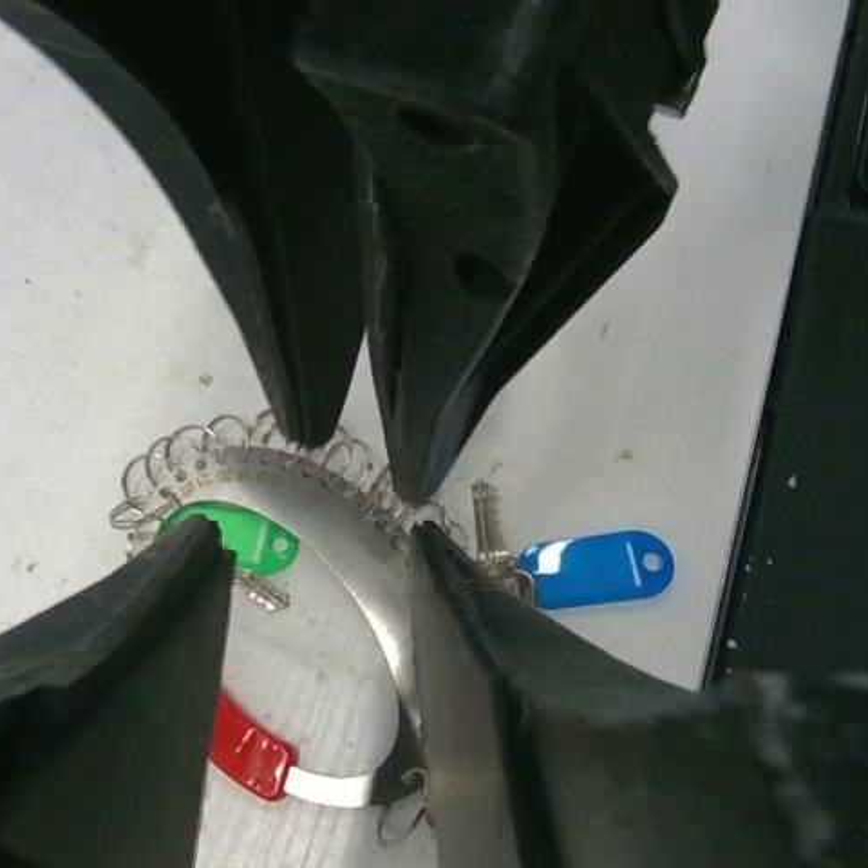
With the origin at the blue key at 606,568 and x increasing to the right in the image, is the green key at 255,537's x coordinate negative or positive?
negative
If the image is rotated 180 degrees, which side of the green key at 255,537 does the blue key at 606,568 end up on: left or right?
left
